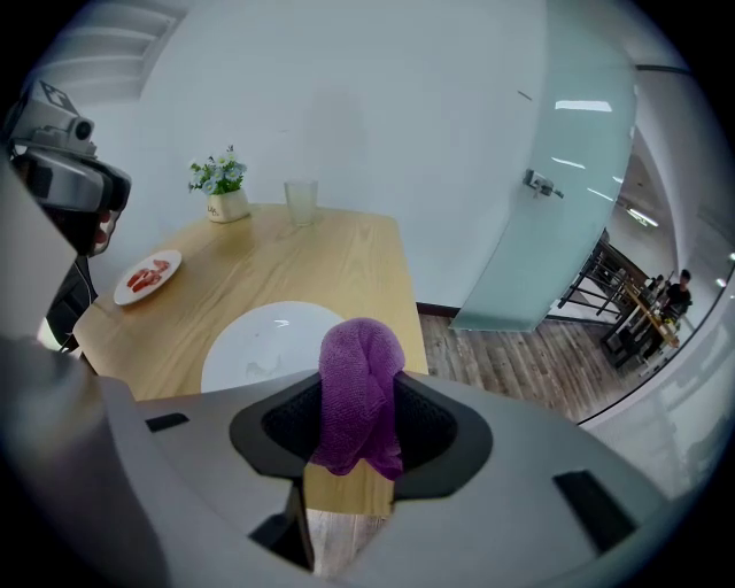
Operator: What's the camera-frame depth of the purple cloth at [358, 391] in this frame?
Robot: around 8.9 cm
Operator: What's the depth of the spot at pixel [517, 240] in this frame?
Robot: around 73.2 cm
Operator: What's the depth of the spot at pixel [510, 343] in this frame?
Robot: around 109.7 cm
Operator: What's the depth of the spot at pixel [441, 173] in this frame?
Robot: around 64.7 cm
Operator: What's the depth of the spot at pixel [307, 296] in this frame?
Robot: around 23.2 cm
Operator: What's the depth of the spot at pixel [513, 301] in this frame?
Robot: around 99.5 cm
